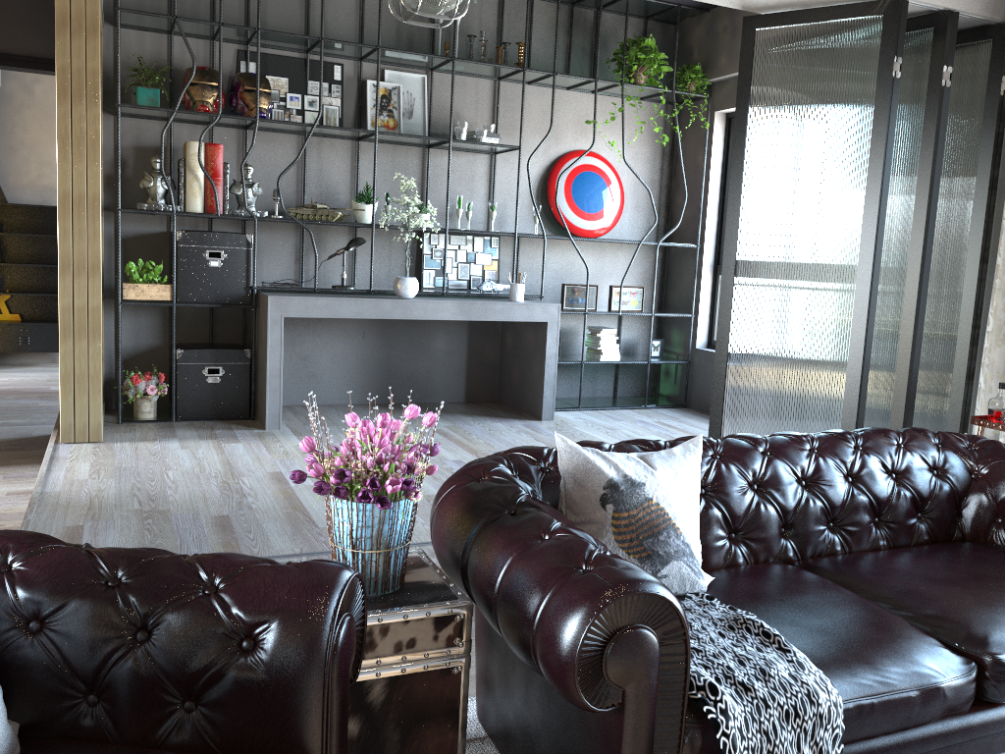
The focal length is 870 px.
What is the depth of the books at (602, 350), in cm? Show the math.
Edge pixels: (586, 349), (619, 349)
Physical size ≈ 27.6 cm
Apparent size = 619 - 586 = 33 px
Distance = focal length * physical size / apparent size = 870 * 27.6 / 33 = 727.6 cm
